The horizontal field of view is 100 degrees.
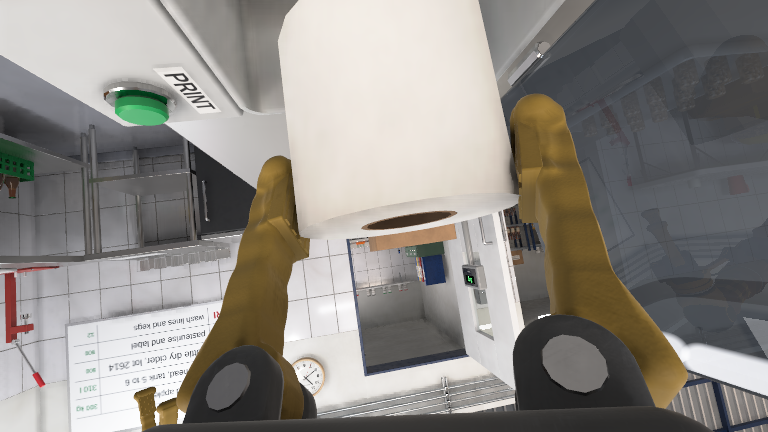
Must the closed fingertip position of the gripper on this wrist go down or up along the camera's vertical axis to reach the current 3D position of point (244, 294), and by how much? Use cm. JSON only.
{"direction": "down", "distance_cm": 4.4}

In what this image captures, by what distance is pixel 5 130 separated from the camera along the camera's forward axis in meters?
2.071

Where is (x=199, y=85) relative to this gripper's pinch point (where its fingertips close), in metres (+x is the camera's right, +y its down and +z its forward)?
(-0.099, -0.042, 0.028)

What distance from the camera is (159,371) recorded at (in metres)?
2.453

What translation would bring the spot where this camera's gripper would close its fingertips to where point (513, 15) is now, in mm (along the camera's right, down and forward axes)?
(61, -82, 36)

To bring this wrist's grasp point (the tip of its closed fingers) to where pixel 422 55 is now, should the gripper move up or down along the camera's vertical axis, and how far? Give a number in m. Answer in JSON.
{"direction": "up", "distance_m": 0.020}

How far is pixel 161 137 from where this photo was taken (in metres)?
2.492

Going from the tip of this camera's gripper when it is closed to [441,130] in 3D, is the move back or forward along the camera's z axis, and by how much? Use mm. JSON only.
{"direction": "back", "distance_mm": 48}

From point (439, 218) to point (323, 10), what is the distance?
0.081 metres

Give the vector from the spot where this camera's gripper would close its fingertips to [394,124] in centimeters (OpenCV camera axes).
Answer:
(-0.4, -0.1, -4.9)

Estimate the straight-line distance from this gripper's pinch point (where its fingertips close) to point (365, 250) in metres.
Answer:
5.688

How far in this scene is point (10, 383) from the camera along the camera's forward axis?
2183 mm

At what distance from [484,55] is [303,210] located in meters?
0.075

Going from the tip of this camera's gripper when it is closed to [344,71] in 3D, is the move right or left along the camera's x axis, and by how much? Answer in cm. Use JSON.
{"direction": "left", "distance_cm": 1.8}

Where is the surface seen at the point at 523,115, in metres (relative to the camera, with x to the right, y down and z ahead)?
(0.047, -0.034, 0.108)

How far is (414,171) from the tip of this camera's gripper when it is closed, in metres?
0.053

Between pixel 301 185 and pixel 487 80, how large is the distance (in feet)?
0.215

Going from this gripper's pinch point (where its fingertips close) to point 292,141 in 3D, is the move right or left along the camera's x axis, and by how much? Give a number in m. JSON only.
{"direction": "left", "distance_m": 0.037}

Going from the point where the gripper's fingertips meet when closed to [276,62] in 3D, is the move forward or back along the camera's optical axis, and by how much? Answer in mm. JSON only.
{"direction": "forward", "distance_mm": 70}

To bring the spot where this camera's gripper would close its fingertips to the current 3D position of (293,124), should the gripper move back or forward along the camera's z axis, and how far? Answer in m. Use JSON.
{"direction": "back", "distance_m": 0.029}
